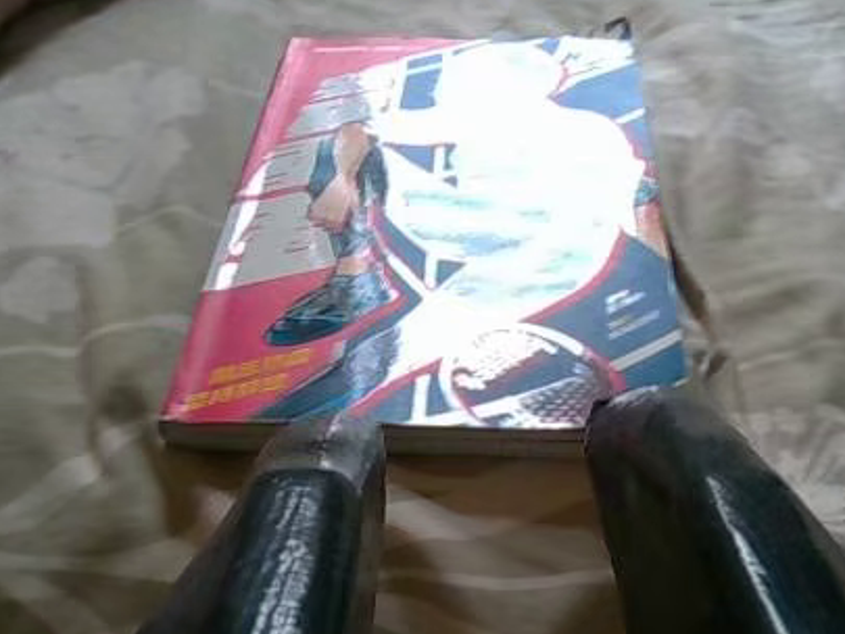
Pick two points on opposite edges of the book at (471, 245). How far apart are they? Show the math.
True size ≈ 14.9 cm
Edges: (218, 245), (666, 245)
Size in the image = 666 - 218 = 448 px
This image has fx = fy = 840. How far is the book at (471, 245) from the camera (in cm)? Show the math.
Depth = focal length · true size / size in the image = 840 · 14.9 / 448 = 27.9 cm
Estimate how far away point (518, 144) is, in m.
0.311
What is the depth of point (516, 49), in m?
0.354
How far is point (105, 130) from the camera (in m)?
0.333
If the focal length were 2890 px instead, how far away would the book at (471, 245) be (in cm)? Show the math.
Depth = focal length · true size / size in the image = 2890 · 14.9 / 448 = 96.1 cm
